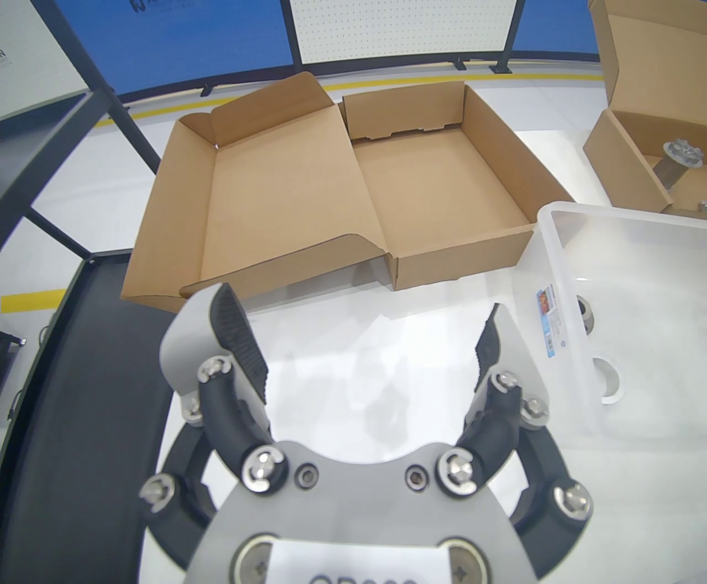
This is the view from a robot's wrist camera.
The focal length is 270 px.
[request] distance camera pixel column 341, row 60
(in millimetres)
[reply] 1452
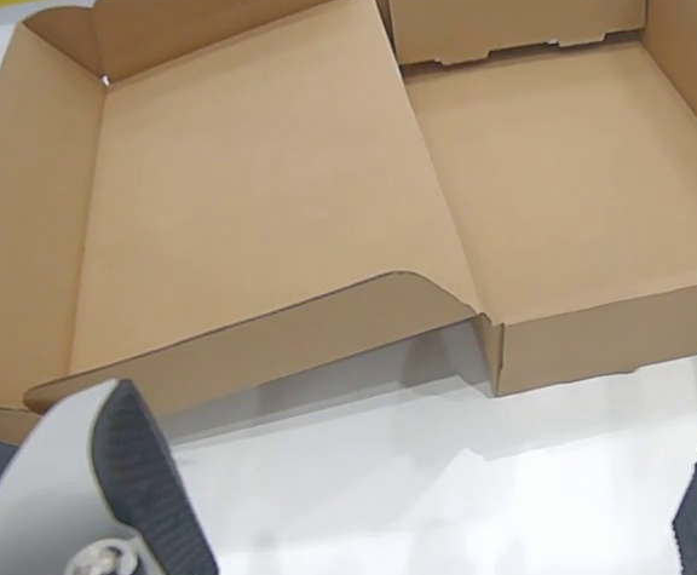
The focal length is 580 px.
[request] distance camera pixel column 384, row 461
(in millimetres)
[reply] 272
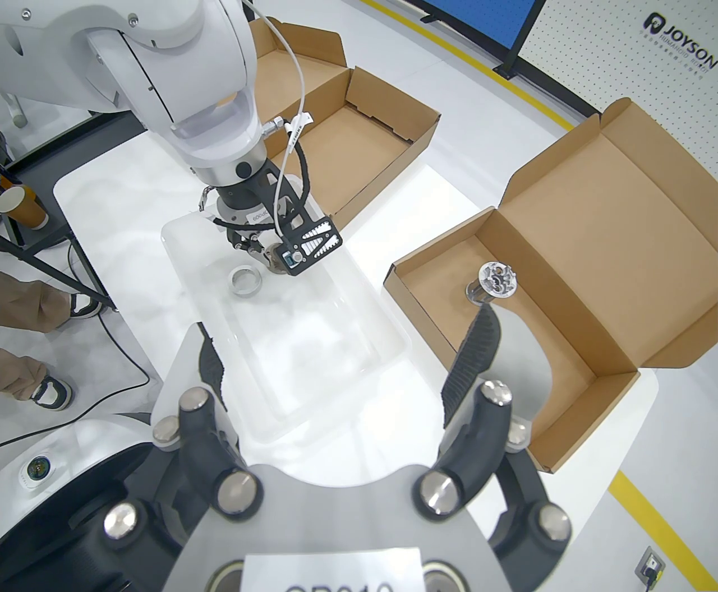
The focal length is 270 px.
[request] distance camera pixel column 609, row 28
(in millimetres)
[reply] 1038
